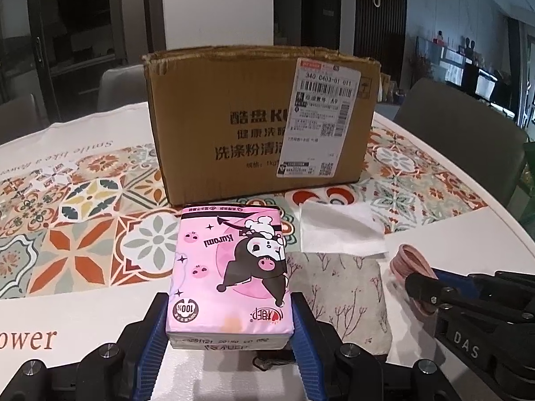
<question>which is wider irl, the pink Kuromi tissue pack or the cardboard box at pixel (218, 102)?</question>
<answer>the cardboard box</answer>
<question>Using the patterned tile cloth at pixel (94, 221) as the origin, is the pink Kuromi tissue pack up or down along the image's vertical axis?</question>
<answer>down</answer>
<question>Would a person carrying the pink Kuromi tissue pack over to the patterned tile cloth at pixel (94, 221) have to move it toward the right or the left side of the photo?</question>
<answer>left</answer>
